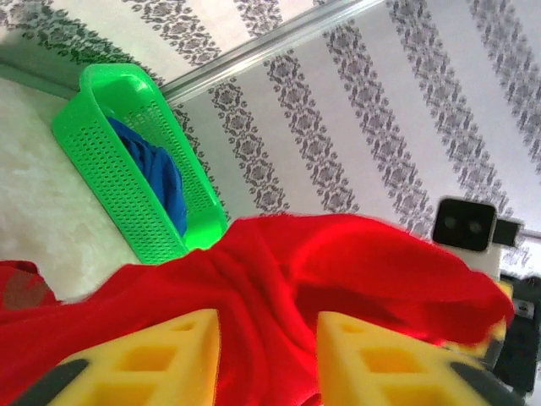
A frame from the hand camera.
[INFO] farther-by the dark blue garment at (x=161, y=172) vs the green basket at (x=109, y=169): 9.5 cm.
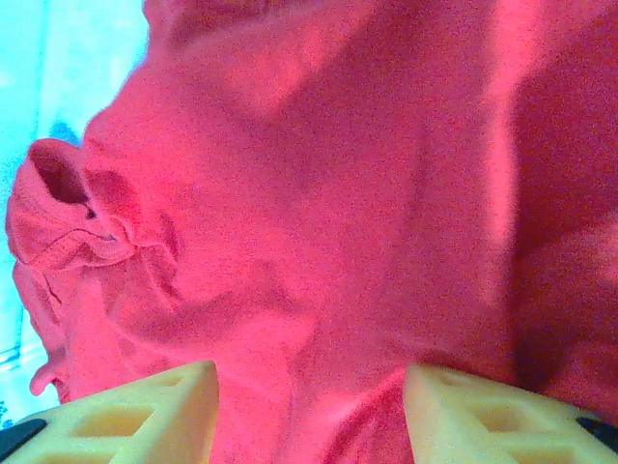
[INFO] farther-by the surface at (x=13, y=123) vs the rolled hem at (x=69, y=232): 6.5 cm.
